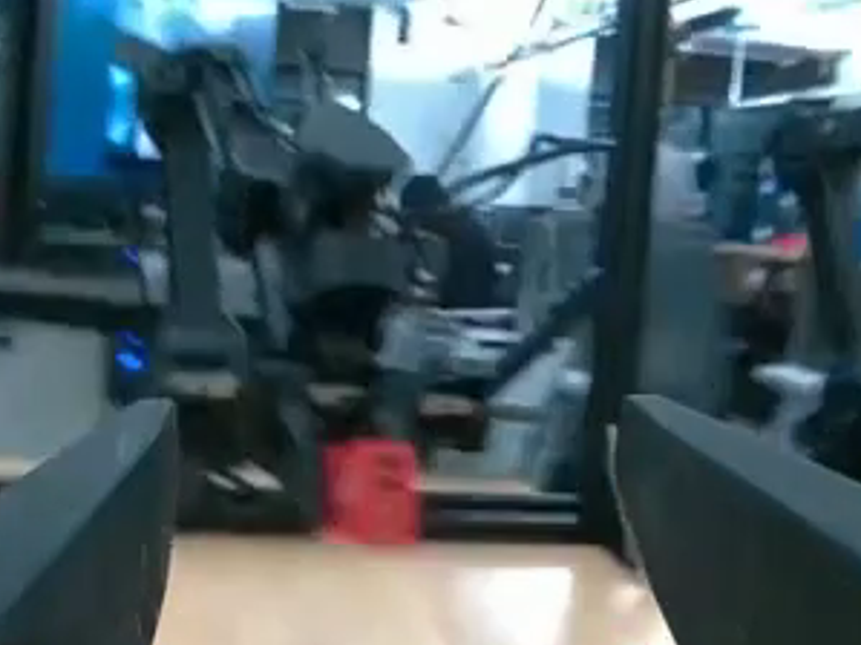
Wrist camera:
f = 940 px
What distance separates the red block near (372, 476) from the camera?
40.9 cm

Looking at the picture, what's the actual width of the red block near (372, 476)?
4.0 cm

